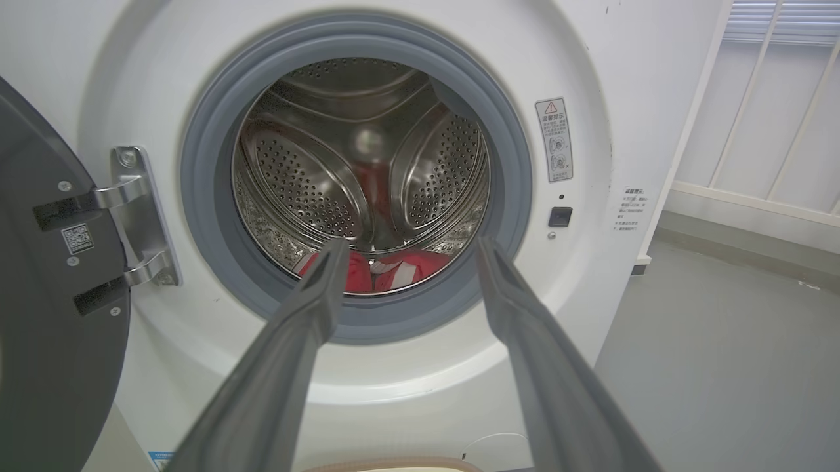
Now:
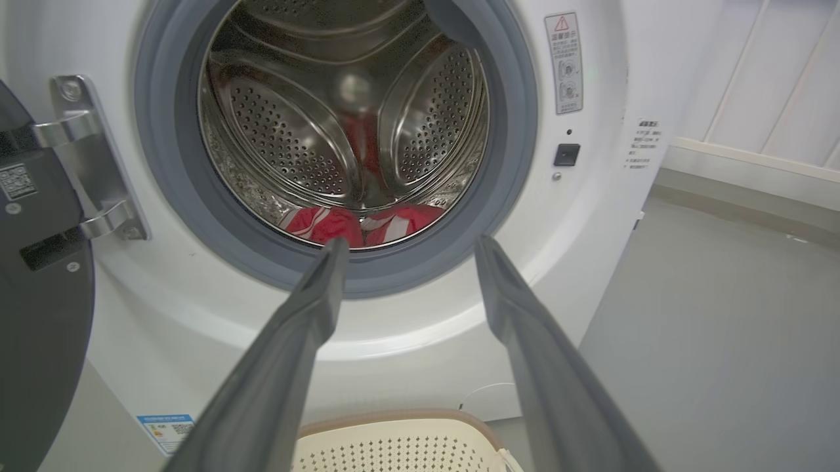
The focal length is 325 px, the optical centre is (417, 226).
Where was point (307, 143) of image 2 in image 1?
[323, 189]
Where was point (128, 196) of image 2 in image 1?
[167, 247]
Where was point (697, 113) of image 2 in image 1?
[700, 159]
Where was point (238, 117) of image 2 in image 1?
[261, 165]
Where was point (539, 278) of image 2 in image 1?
hidden
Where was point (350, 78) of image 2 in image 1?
[365, 133]
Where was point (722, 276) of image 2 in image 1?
[731, 324]
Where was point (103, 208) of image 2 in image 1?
[144, 258]
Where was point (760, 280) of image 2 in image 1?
[771, 329]
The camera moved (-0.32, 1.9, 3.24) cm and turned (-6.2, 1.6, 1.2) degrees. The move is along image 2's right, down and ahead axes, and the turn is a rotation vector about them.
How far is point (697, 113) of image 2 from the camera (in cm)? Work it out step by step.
In image 1: (700, 159)
Lens distortion: too large to triangulate
Depth by eye ≈ 144.1 cm
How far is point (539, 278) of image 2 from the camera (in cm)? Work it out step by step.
In image 1: hidden, so can't triangulate
Depth by eye ≈ 37.7 cm
